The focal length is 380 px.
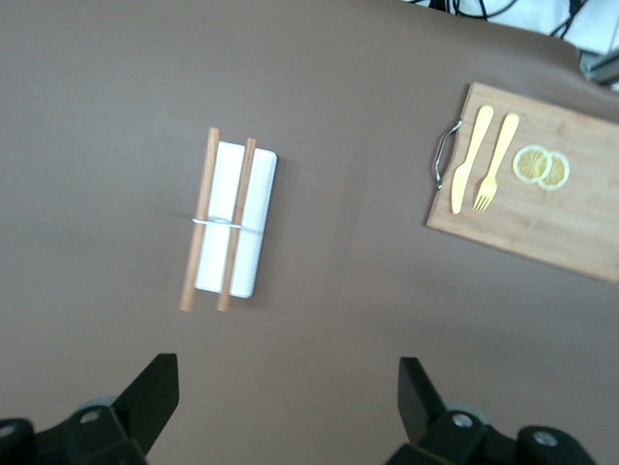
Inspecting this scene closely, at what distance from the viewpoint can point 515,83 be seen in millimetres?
599

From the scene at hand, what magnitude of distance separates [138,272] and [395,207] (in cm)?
43.5

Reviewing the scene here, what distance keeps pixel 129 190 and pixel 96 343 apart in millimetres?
262

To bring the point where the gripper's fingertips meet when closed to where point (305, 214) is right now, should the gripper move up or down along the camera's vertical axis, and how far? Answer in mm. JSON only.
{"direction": "up", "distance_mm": 98}

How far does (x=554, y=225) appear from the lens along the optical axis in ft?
1.983

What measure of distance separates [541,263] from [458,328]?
17.4 centimetres

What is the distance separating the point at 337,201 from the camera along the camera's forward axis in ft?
2.005

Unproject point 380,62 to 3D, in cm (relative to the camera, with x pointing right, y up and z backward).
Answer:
(10.9, 27.8, -59.6)

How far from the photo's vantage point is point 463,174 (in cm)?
59.1

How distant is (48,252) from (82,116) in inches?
8.99

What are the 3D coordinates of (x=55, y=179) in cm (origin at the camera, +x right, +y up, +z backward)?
(-41.8, 9.3, -60.4)

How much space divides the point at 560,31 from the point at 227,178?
581 millimetres

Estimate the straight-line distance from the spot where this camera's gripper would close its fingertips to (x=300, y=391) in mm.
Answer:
508

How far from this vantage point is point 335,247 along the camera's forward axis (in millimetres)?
616

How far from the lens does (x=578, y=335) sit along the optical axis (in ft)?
2.059

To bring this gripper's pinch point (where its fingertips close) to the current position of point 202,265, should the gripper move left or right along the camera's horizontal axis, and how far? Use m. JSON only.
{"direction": "left", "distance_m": 0.154}

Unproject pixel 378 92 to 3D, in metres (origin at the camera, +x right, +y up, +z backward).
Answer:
(0.106, 0.231, -0.599)

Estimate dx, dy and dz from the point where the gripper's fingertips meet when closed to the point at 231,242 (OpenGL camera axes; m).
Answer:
(-0.102, 0.054, -0.355)

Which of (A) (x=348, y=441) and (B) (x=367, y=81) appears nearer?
(B) (x=367, y=81)

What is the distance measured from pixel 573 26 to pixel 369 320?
57.3 centimetres

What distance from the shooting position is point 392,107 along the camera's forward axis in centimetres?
60.1

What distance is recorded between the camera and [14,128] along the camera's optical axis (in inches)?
23.54

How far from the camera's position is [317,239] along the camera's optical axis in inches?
24.21
